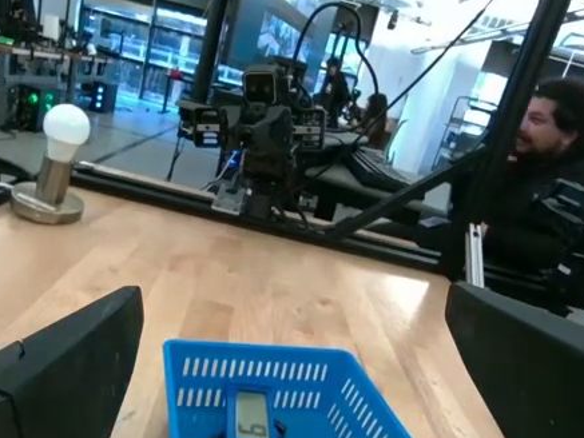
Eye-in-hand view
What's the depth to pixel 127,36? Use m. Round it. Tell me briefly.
From the viewpoint of this photo, pixel 127,36 is 4.78 m away.
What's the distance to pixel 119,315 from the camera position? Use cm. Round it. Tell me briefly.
Pixel 119,315 sits 9 cm from the camera.
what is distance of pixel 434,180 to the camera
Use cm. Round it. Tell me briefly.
In this image, the depth of pixel 434,180 is roughly 77 cm.
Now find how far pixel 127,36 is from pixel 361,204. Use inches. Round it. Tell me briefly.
Pixel 361,204 and pixel 127,36 are 184 in apart.
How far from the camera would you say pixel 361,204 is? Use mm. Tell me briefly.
Pixel 361,204 is at a depth of 1087 mm.
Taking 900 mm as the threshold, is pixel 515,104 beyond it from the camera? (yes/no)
No
